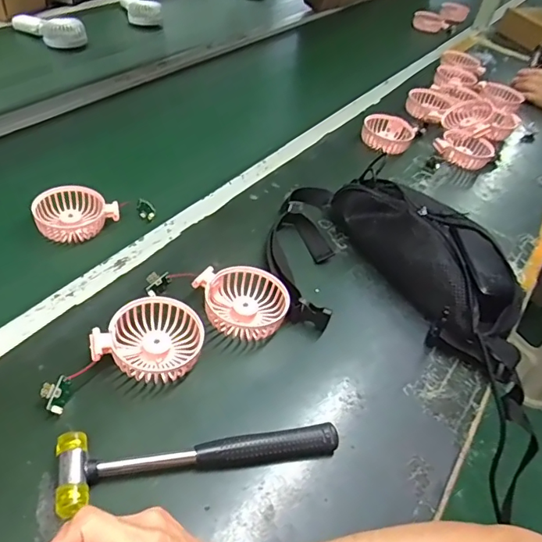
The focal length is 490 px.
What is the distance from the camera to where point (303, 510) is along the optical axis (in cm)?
40.0

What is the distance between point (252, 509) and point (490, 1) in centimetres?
165.4

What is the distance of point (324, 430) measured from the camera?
43.7cm

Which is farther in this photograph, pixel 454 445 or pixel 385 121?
pixel 385 121

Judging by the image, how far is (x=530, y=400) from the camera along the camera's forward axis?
1431 mm

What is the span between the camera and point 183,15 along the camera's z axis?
1535 millimetres

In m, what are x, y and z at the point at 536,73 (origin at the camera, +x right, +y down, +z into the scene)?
(0.608, -0.451, 1.194)

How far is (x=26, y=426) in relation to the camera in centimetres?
40.0

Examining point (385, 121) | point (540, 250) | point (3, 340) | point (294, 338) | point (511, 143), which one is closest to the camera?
point (3, 340)

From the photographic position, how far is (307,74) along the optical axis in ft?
4.459

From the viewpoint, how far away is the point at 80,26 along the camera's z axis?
1.054m

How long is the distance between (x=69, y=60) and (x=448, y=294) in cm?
101.6

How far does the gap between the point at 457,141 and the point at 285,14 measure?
131.7 centimetres

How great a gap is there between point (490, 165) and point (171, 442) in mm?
765

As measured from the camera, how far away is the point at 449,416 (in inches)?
19.73

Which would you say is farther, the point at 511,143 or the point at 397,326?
the point at 511,143

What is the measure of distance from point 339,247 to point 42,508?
1.502 ft

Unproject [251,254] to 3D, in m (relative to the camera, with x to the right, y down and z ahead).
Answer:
(-0.024, -0.019, 0.603)

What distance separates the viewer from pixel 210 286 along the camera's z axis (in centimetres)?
52.7

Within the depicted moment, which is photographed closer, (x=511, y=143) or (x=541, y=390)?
(x=511, y=143)

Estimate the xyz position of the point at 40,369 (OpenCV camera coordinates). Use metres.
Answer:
(-0.217, 0.093, 0.441)

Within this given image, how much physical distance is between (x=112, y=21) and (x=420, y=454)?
1195 mm

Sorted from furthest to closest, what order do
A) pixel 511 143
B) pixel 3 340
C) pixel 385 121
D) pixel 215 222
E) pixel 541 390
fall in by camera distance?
pixel 541 390 → pixel 511 143 → pixel 385 121 → pixel 215 222 → pixel 3 340
